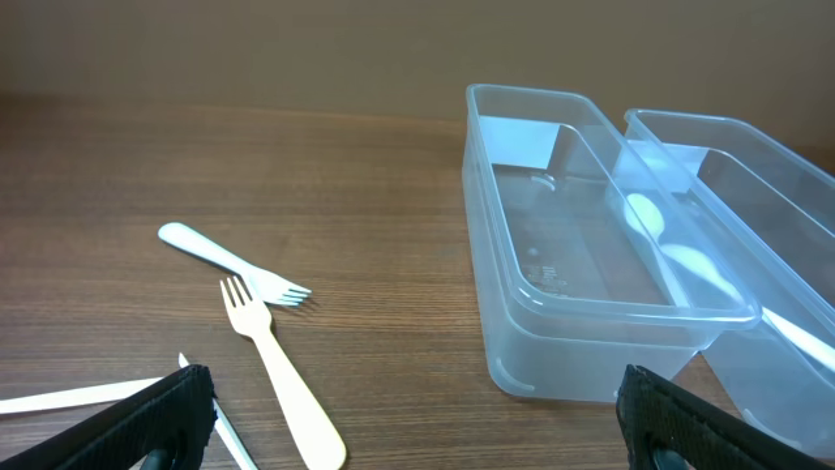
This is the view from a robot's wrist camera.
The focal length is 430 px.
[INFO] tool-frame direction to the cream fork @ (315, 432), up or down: down
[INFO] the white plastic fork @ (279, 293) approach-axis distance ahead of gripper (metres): 0.20
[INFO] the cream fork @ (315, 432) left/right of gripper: left
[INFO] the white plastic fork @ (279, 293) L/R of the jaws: left
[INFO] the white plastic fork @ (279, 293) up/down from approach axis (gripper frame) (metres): down 0.11
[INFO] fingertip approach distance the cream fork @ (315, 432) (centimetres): 10
